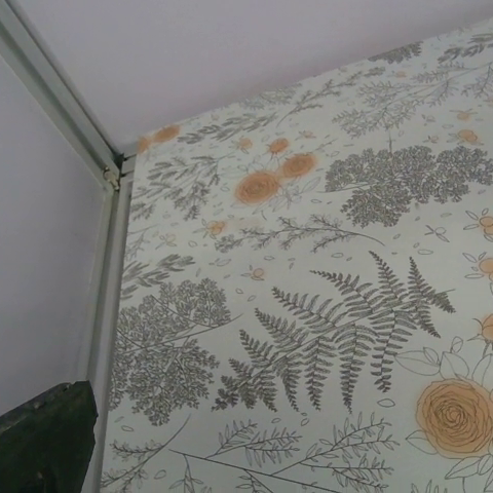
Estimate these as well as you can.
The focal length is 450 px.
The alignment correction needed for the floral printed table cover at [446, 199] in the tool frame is 10.7 cm right and 3.5 cm down.
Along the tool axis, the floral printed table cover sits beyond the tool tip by 23.6 cm.
